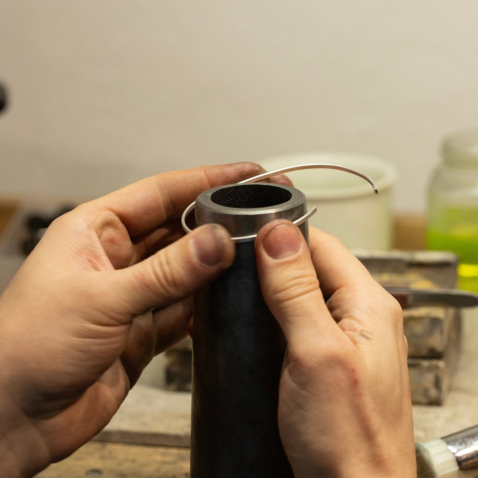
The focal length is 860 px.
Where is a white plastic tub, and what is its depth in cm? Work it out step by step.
Position in the image: (345, 197)
Edge pixels: (280, 155), (391, 230)
Size in the image = sqrt((391 - 280)^2 + (230 - 155)^2) = 134 px
Actual size: about 9.5 cm
Distance from the camera = focal length * actual size / size in the image = 860 * 9.5 / 134 = 61.0 cm
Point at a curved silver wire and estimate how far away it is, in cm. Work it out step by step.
Position in the image: (274, 174)
Edge pixels: (180, 221), (371, 178)
Size in the image = sqrt((371 - 180)^2 + (221 - 178)^2) = 196 px
Actual size: about 9.3 cm
Distance from the camera = focal length * actual size / size in the image = 860 * 9.3 / 196 = 40.8 cm
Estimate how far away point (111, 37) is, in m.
0.796
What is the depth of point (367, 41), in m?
0.744
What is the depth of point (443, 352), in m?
0.515
